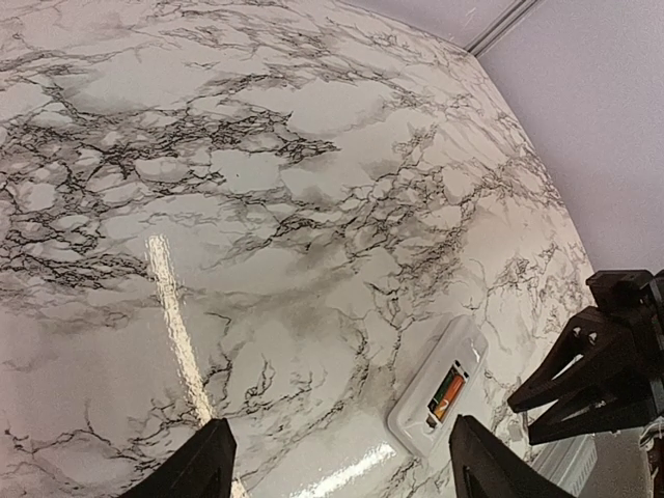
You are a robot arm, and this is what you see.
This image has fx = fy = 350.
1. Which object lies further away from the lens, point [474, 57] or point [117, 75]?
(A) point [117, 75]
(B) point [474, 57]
B
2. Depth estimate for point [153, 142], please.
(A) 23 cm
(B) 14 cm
A
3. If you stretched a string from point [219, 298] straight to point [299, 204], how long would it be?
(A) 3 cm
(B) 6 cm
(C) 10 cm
C
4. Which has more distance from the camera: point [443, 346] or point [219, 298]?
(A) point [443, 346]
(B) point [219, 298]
A
